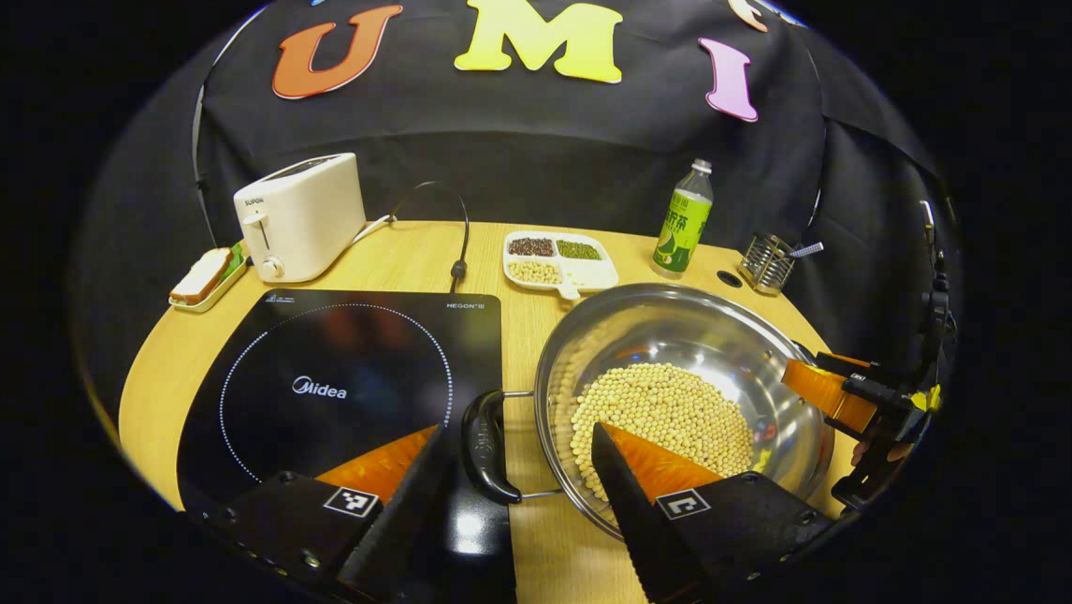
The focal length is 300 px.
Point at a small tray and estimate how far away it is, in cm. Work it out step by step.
Position in the image: (588, 274)
Endpoints: (502, 261), (615, 269)
Size in pixels = √((615 - 502)² + (269 - 261)²) = 113 px
Physical size ≈ 16.2 cm
Depth = focal length × physical size / size in pixels = 300 × 16.2 / 113 = 43.0 cm
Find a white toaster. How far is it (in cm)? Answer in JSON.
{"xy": [301, 213], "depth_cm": 28.2}
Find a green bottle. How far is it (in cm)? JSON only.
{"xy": [692, 198], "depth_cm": 35.0}
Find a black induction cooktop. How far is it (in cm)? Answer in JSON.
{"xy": [347, 368], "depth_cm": 19.1}
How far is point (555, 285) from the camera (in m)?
0.37
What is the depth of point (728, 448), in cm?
18.6
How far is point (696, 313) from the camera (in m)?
0.26
